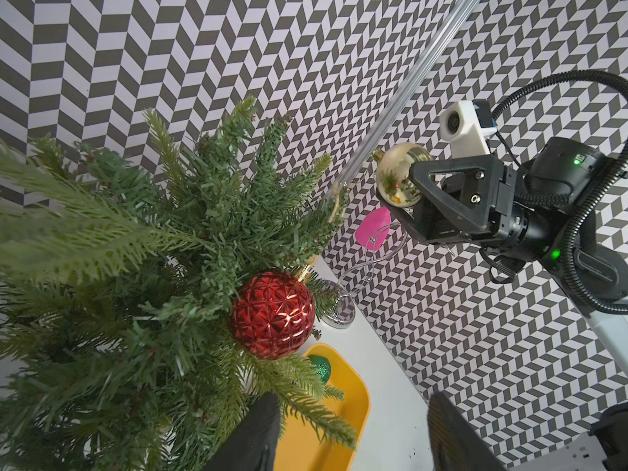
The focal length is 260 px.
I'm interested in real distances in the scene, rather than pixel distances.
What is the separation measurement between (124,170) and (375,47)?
0.594 m

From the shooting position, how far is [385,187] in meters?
0.246

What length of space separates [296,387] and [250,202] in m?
0.122

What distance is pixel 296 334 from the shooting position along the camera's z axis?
6.38 inches

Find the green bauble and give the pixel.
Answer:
(322,369)

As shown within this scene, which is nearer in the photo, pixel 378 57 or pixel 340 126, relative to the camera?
pixel 378 57

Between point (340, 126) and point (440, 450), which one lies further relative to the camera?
point (340, 126)

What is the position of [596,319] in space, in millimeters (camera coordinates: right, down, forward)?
(303, 84, 250)

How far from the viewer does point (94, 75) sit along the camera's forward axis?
364 mm

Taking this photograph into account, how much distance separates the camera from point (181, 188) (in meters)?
0.185

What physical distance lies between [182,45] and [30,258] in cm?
40.7

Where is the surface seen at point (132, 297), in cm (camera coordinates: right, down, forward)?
(-12.5, 4.1, 19.3)

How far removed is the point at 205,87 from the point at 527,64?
676 millimetres

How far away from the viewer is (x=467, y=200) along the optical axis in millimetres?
229

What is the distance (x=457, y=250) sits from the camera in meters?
0.673

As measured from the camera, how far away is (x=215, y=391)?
0.155 m

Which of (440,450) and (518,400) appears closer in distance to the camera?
(440,450)

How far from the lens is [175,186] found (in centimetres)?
18.9
